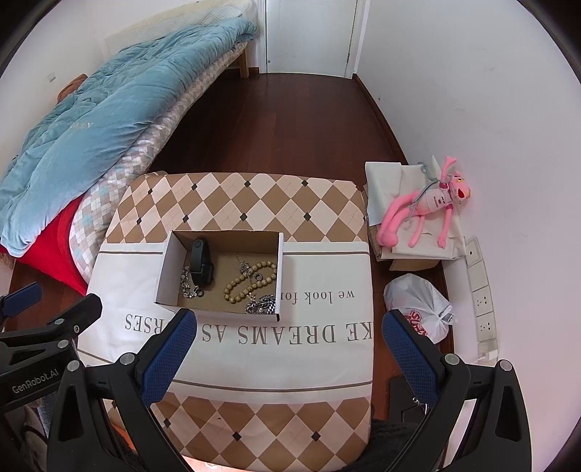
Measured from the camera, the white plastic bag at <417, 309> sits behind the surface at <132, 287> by 11 inches.
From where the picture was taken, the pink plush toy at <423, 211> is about 29 inches away.
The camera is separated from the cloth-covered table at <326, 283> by 14 inches.
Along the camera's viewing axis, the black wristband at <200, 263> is 13 inches out.
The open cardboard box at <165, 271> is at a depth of 12 inches.
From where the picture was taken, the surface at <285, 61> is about 65 inches away.
